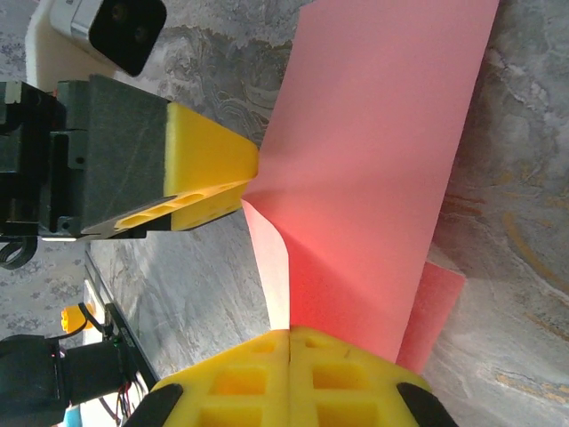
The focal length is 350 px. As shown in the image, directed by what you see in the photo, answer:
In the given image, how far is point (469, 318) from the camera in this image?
11.3 cm

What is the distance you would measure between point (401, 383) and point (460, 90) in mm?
93

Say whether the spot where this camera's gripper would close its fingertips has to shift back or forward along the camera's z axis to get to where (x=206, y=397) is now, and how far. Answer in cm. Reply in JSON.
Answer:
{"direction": "back", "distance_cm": 3.3}

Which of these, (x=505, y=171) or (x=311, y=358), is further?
(x=505, y=171)

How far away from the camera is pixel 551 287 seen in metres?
0.10

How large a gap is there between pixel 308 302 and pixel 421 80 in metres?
0.09

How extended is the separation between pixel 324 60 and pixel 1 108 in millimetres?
131

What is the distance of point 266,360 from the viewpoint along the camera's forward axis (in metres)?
0.07

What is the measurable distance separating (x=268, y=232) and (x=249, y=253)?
52mm

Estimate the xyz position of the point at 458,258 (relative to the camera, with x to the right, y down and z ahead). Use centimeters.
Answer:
(5.8, 1.5, 11.5)

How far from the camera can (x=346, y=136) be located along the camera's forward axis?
0.14m

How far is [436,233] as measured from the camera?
0.396ft

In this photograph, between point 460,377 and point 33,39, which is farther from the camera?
point 33,39

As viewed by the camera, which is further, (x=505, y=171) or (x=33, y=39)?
(x=33, y=39)

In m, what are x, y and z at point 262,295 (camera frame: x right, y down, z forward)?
(-0.013, 0.048, 0.203)

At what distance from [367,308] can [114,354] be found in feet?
1.29

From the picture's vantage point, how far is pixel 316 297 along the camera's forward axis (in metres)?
0.13

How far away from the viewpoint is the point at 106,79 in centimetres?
12.6

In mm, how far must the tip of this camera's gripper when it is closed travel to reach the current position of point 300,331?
9

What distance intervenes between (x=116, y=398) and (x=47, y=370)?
4.62 inches

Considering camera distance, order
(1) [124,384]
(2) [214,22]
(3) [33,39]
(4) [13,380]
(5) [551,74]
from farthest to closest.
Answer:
1. (1) [124,384]
2. (4) [13,380]
3. (2) [214,22]
4. (3) [33,39]
5. (5) [551,74]

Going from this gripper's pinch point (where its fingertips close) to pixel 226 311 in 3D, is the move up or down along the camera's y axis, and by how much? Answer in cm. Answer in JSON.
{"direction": "down", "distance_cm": 3.2}

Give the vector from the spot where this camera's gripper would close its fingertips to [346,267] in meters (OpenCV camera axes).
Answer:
(0.022, -0.015, 0.040)

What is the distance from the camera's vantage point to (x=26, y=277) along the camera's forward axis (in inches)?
23.90

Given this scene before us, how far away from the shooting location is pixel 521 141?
10.0 centimetres

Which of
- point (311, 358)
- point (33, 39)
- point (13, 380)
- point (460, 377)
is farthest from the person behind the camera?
point (13, 380)

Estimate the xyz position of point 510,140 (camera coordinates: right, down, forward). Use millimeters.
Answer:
(67, -22, 103)
